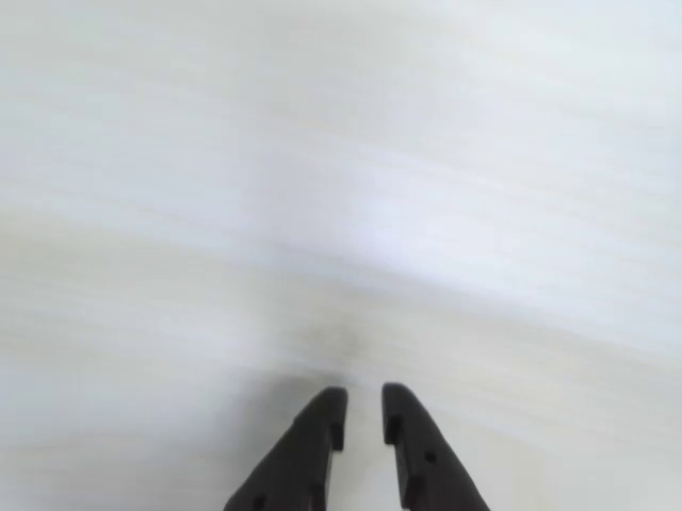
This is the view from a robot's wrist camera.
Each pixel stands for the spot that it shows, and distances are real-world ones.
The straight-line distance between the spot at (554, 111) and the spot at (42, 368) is 21.4 cm.
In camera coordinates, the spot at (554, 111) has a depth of 14.7 cm.
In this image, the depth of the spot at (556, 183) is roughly 14.7 cm.
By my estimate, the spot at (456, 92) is 14.5 cm from the camera.
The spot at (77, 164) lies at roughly 13.2 cm from the camera.
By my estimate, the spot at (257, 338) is 13.5 cm from the camera.
